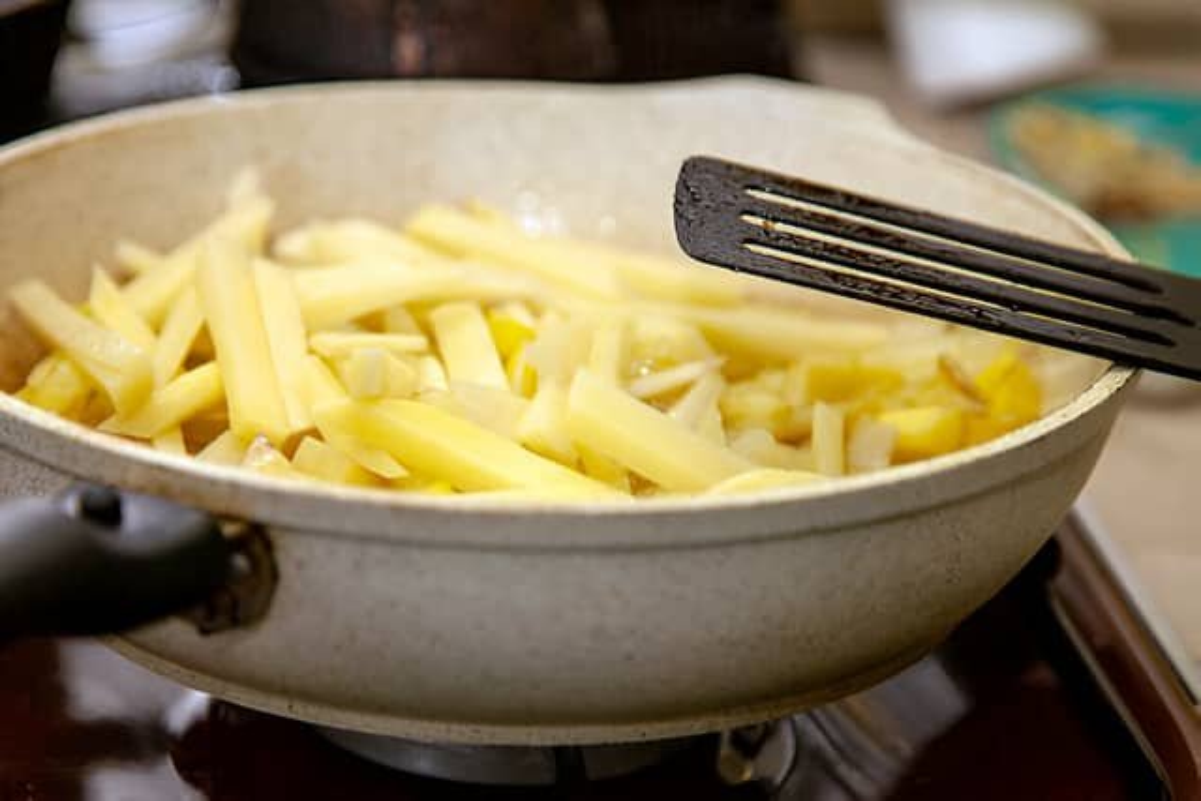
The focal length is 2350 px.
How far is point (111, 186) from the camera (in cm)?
68.2
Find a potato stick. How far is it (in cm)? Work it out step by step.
Pixel: (456, 449)
Opposite edges: (321, 408), (614, 494)
Apparent span = √((614 - 321)² + (494 - 408)²) = 305 px
Real span ≈ 7.0 cm
Distance = focal length · real span / apparent span = 2350 · 7.0 / 305 = 53.9 cm
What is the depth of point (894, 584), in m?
0.513
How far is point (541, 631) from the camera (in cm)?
49.3
